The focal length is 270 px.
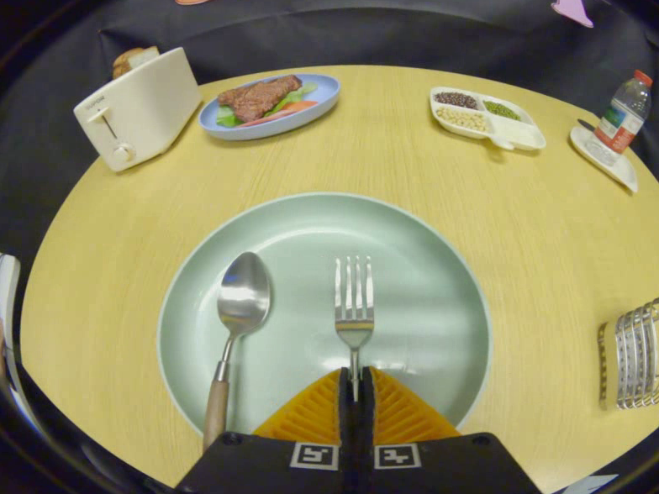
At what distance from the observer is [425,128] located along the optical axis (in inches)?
11.71

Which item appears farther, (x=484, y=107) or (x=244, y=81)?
(x=244, y=81)

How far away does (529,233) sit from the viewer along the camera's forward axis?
0.652 ft

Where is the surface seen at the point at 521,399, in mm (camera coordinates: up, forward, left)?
(-122, 121, -128)

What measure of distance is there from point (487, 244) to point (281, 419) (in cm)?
20.6

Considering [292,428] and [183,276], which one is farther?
[183,276]

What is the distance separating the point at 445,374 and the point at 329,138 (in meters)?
0.297

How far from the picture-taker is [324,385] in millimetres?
120

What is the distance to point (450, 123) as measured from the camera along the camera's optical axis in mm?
277

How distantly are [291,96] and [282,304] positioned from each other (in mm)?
351

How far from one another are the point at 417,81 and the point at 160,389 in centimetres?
61.7

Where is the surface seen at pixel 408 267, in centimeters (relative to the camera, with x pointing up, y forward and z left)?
(-1.6, 18.3, -5.4)

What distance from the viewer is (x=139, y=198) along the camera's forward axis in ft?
0.904

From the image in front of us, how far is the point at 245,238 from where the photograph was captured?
19.9 centimetres

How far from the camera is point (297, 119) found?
286 millimetres

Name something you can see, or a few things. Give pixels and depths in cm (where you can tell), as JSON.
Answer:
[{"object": "wire cutlery holder", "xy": [652, 348]}, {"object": "round wooden table", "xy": [542, 251], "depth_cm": 18.6}, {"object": "water bottle", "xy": [622, 113]}, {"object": "toaster", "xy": [139, 109]}, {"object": "fork", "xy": [353, 309], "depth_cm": 17.2}, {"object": "pale green plate", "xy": [426, 283], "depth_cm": 17.4}]

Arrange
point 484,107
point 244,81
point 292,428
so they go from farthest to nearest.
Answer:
point 244,81 > point 484,107 > point 292,428

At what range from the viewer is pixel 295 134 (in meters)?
0.311
